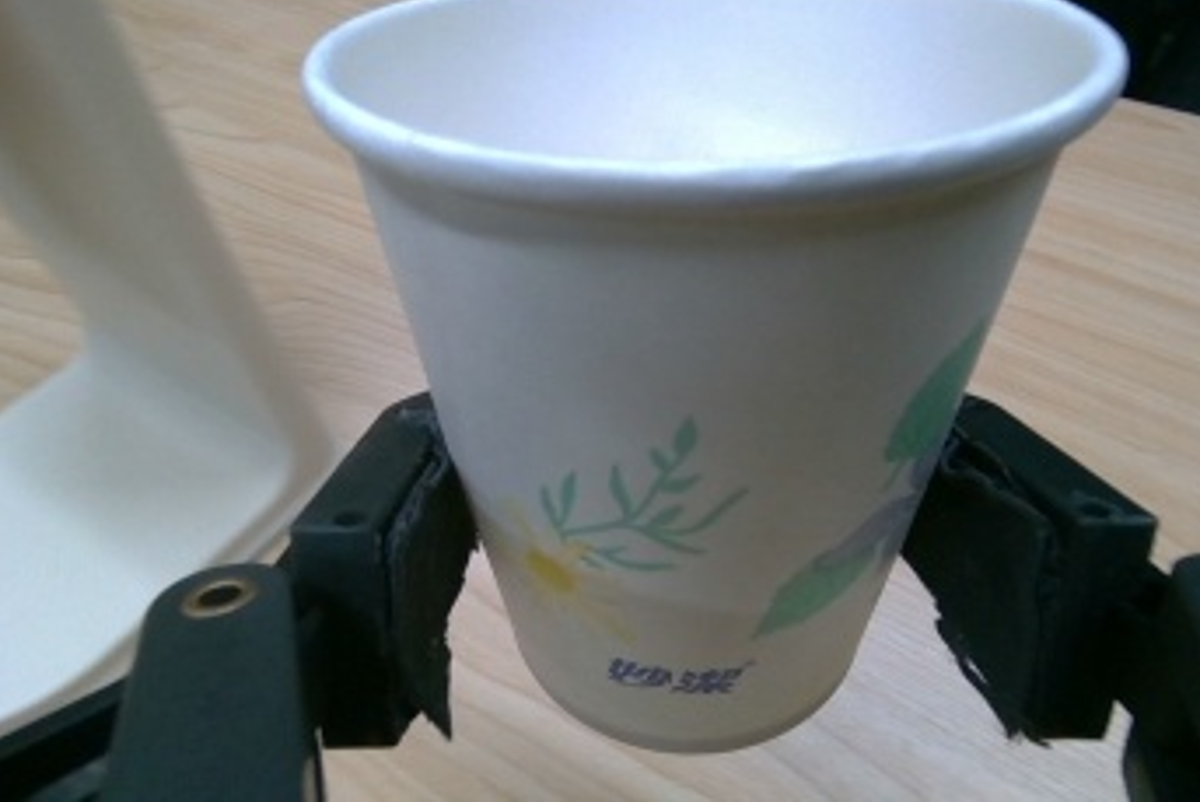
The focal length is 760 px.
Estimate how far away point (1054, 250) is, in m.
0.30
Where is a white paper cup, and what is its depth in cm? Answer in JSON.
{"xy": [739, 232], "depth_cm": 4.5}
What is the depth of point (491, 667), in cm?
19.4
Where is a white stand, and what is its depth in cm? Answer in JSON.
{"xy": [134, 478], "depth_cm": 22.0}
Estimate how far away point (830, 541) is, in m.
0.07
